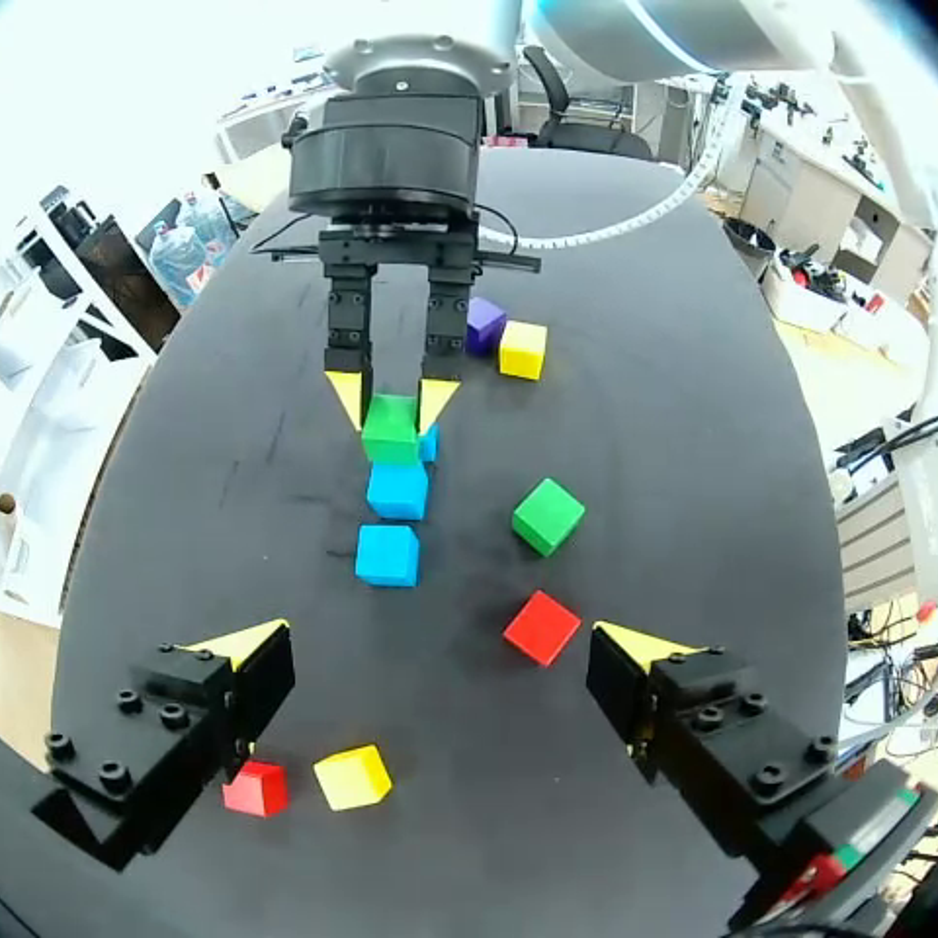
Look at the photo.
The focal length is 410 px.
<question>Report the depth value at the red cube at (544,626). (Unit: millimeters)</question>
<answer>201 mm</answer>
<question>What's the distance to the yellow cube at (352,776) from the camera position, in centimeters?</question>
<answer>17 cm</answer>
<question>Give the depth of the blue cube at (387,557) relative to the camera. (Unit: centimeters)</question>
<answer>23 cm</answer>
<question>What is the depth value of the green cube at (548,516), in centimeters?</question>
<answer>23 cm</answer>
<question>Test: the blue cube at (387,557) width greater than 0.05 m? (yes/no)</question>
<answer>no</answer>
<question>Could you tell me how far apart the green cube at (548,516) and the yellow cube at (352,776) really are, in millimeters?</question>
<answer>183 mm</answer>
